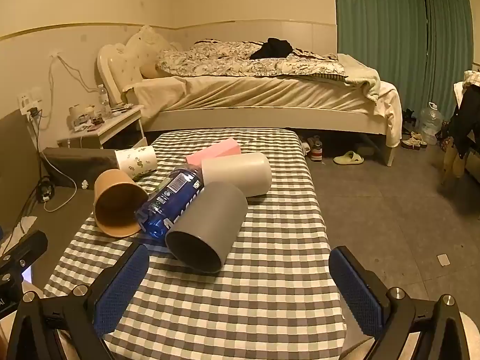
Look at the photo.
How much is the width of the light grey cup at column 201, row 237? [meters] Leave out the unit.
0.066
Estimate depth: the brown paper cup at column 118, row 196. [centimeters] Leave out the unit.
33.2
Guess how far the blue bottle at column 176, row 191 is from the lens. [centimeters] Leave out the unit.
27.2
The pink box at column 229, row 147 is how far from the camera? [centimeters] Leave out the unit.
38.0
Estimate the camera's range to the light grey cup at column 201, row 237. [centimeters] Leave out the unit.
20.1
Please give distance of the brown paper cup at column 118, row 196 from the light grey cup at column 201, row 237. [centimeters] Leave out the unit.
22.0
